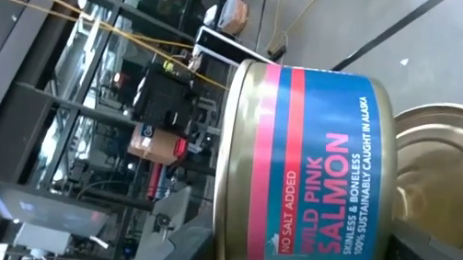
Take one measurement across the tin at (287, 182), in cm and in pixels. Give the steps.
Physical size ≈ 4.5 cm
Edges: (216, 176), (393, 193)
Size in the image = sqrt((393 - 216)^2 + (193 - 176)^2) = 178 px
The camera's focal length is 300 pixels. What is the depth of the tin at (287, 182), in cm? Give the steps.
Depth = focal length * physical size / size in the image = 300 * 4.5 / 178 = 7.6 cm
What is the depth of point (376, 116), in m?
0.08
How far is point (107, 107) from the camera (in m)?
3.47
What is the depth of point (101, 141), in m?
3.46
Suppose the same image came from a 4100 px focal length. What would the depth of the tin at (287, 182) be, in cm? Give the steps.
Depth = focal length * physical size / size in the image = 4100 * 4.5 / 178 = 103.7 cm
